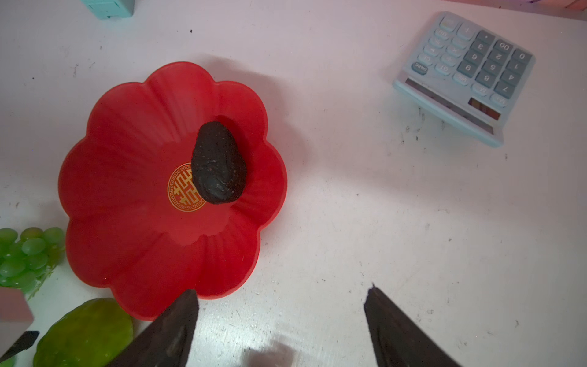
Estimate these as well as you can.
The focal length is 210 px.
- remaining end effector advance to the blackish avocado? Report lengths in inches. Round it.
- Approximately 5 inches.
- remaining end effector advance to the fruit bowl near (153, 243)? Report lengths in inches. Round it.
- Approximately 5 inches.
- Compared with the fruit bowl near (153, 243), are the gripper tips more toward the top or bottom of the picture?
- Bottom.
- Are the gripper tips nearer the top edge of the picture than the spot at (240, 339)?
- Yep.
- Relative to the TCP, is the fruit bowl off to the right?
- Nope.
